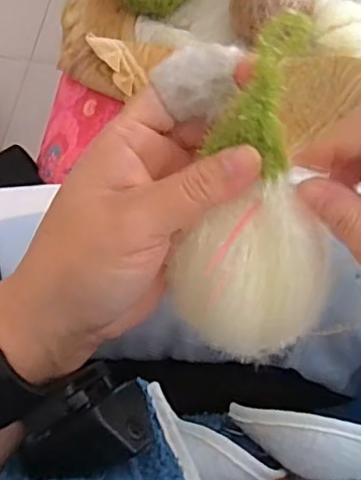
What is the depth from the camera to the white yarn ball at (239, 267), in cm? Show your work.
Edge pixels: (259, 181), (257, 362)
Real size across the view ≈ 8.4 cm
Size in the image = √((259 − 257)² + (362 − 181)²) = 181 px
Focal length ≈ 590 px
Distance from the camera = focal length × real size / size in the image = 590 × 8.4 / 181 = 27.4 cm
